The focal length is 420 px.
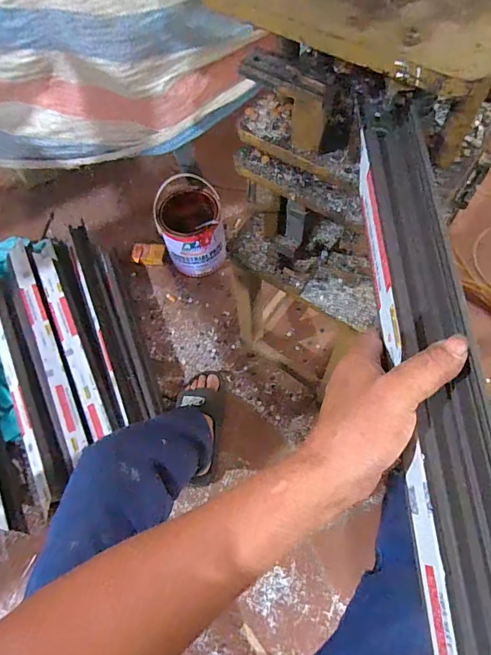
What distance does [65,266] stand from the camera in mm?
1164

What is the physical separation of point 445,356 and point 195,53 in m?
0.960

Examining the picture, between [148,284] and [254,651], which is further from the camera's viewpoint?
[148,284]

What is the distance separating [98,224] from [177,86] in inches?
19.03

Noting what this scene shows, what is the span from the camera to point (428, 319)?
31.1 centimetres

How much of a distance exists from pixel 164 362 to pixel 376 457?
872mm

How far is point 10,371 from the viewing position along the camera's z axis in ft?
3.350

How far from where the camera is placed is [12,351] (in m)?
1.054

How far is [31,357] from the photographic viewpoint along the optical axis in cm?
102.7

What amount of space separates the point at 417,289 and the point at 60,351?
2.984 ft

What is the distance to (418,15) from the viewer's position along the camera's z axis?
12.52 inches

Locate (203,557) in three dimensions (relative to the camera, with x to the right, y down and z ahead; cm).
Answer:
(-2.5, 14.1, 25.7)

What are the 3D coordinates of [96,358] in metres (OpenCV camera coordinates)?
(-0.365, 0.075, 1.032)

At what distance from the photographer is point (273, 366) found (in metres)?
1.034

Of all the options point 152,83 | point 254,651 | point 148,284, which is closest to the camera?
point 254,651

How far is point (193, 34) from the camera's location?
0.911 m

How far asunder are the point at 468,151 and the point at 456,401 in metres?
0.348

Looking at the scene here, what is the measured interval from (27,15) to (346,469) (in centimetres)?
103.0

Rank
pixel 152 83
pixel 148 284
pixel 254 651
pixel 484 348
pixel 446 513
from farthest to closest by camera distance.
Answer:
1. pixel 148 284
2. pixel 484 348
3. pixel 152 83
4. pixel 254 651
5. pixel 446 513

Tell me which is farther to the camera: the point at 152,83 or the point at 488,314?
the point at 488,314

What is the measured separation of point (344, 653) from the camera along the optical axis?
0.485 metres

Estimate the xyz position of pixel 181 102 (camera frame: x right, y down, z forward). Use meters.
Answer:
(-0.152, -0.533, 0.997)

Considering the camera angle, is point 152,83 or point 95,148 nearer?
point 152,83
